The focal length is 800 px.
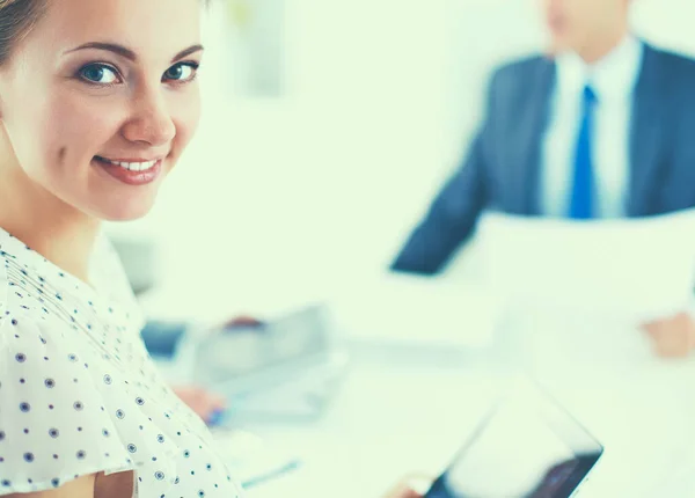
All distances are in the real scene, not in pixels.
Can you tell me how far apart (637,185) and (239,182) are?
931 millimetres

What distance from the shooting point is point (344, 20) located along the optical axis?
4.75 feet

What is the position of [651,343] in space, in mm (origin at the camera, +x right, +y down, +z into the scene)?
(440, 137, 1164)

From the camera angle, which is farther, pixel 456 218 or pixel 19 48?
pixel 456 218

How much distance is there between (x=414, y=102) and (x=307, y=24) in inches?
10.9

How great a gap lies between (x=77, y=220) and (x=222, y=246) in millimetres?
1129

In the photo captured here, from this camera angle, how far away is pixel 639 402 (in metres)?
1.03

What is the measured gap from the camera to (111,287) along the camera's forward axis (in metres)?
0.93

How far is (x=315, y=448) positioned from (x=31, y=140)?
504mm

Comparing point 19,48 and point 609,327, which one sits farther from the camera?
point 609,327

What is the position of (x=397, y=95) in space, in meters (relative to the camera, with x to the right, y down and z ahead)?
(0.09, -0.27, 1.42)

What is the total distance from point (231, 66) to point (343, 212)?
45cm

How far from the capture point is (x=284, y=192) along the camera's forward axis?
67.9 inches

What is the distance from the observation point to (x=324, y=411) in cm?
104

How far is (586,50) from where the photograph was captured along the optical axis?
3.95ft

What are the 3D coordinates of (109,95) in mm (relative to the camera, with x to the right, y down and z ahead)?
(-189, -122, 637)

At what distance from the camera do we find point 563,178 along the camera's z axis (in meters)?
1.25

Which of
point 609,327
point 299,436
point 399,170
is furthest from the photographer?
point 399,170

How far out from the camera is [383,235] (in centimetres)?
151

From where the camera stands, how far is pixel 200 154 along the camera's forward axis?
1869 mm

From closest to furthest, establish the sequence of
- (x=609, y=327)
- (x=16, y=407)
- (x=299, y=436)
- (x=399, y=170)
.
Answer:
1. (x=16, y=407)
2. (x=299, y=436)
3. (x=609, y=327)
4. (x=399, y=170)

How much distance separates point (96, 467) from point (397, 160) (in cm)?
99

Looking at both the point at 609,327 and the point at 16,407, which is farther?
the point at 609,327
